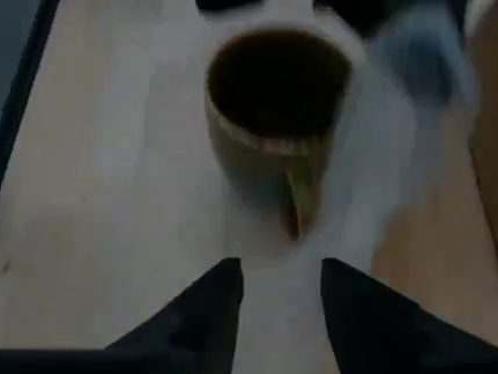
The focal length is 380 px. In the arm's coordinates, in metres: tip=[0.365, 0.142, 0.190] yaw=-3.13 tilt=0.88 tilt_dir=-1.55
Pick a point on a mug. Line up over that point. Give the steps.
Mug: at (279, 73)
Spot straight below the gripper: (260, 364)
Gap right in the picture ≈ 0.015 m
Gap up in the picture ≈ 0.178 m
Picture right, in the arm's axes = (cos(yaw), sin(yaw)) = (cos(-3.13), sin(-3.13)) = (-1.000, -0.012)
Picture up, in the arm's axes = (-sin(yaw), cos(yaw)) = (0.012, -1.000)
Move = gap right × picture right + gap up × picture up = 0.015 × (-1.000, -0.012) + 0.178 × (0.012, -1.000) = (-0.013, -0.178) m
Target = tip + move = (0.365, 0.142) + (-0.013, -0.178) = (0.352, -0.036) m
Distance to move = √((-0.013)² + (-0.178)²) = 0.178 m
Lined up to begin with (within 0.02 m)? 0.178 ≥ 0.02, so no
